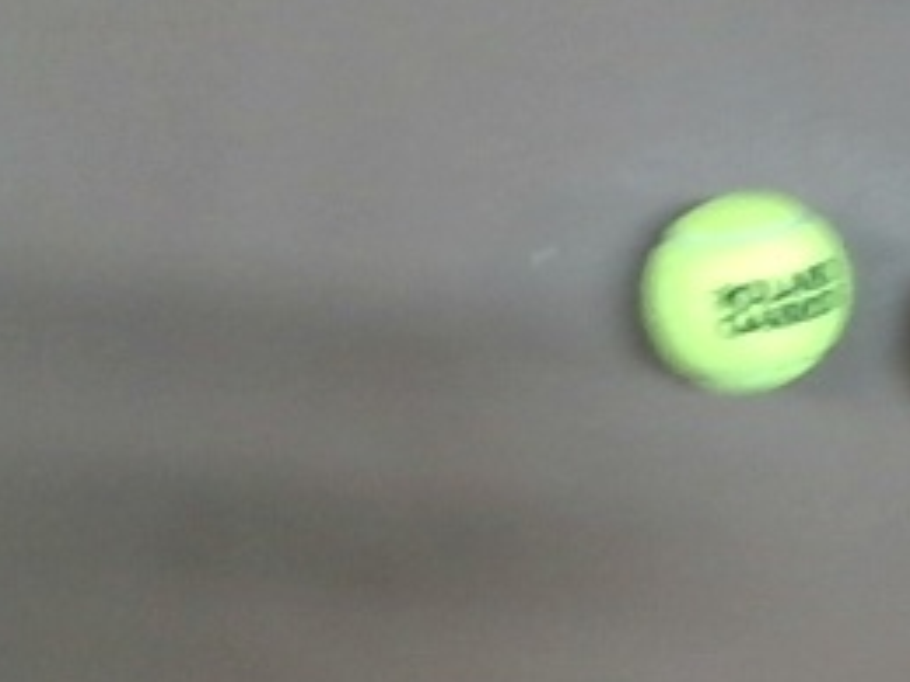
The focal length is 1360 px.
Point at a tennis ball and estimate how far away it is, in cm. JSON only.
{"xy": [747, 281], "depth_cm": 43.9}
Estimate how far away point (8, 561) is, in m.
0.491
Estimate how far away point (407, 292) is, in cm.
49.4
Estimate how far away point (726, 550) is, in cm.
50.3
